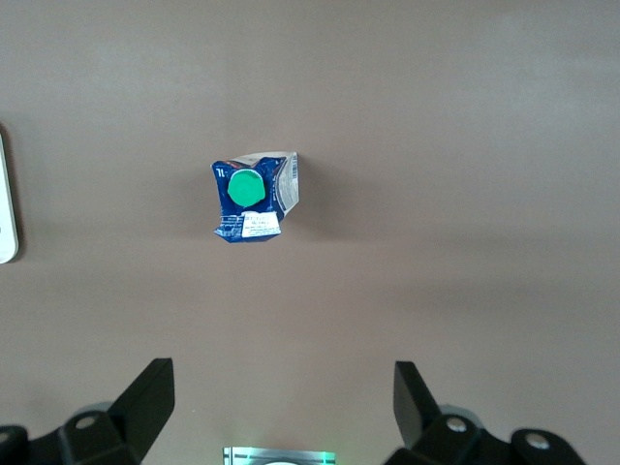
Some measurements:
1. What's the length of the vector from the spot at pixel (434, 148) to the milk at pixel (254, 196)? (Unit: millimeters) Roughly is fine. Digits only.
296
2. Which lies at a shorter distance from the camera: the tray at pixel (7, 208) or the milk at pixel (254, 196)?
milk
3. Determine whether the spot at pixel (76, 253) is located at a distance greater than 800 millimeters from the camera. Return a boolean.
False
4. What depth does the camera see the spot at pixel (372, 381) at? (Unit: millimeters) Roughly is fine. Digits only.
611
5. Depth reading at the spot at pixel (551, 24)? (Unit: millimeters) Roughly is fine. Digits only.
474
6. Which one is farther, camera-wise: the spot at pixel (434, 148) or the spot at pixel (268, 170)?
spot at pixel (434, 148)
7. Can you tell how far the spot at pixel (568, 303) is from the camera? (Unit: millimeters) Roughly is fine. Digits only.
566
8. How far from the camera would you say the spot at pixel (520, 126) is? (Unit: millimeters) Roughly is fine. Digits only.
506
